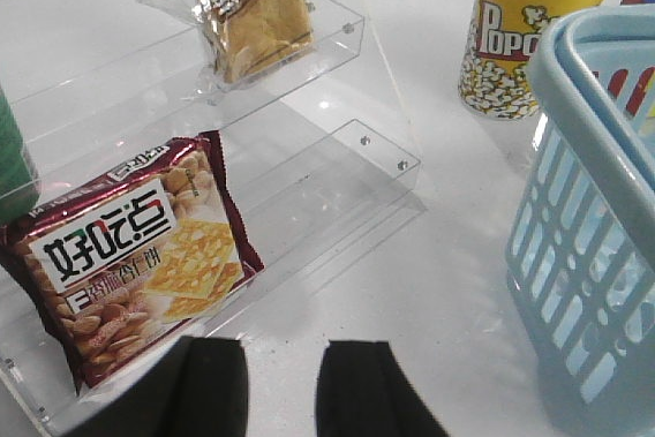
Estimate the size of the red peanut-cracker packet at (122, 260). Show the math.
Physical size ≈ 13.5 cm
Opposite edges: (39, 311), (229, 197)
Size in pixels = √((229 - 39)² + (311 - 197)²) = 222 px
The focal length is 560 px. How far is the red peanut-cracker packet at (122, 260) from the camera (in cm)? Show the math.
Distance = focal length × physical size / size in pixels = 560 × 13.5 / 222 = 34.1 cm
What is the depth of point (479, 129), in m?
0.551
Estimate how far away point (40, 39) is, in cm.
65.8
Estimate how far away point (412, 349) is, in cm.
39.7
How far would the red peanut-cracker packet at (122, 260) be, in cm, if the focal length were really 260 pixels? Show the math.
Distance = focal length × physical size / size in pixels = 260 × 13.5 / 222 = 15.8 cm
